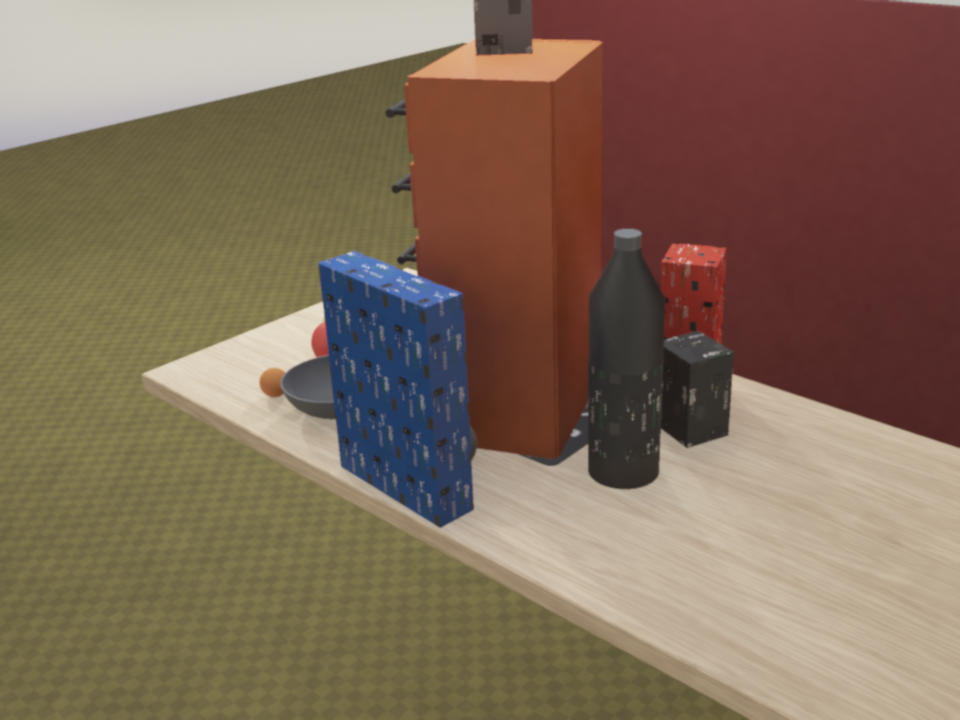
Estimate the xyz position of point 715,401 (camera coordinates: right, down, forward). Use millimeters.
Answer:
(299, 53, 1419)

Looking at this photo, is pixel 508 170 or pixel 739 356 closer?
pixel 508 170

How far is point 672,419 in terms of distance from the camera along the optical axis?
1.444m

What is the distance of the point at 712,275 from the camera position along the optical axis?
4.721 feet

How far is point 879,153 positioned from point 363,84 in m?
5.253

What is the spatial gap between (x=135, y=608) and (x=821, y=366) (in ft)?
4.627

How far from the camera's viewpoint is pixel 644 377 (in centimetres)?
128.7

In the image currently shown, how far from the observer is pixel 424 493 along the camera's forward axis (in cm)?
129.2

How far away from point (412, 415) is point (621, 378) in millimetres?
244

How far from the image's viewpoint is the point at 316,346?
65.31 inches

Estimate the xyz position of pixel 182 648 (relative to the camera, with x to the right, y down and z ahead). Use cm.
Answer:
(-56.9, 55.2, 213.7)

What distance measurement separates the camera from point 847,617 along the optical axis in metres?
1.123

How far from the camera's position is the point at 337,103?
619.2 cm

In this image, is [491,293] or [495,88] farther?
[491,293]

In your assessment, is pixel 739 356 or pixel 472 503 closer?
pixel 472 503

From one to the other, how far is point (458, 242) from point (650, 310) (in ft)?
0.803

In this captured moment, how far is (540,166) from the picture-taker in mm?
1254

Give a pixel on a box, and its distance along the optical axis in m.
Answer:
(399, 384), 1.255 m
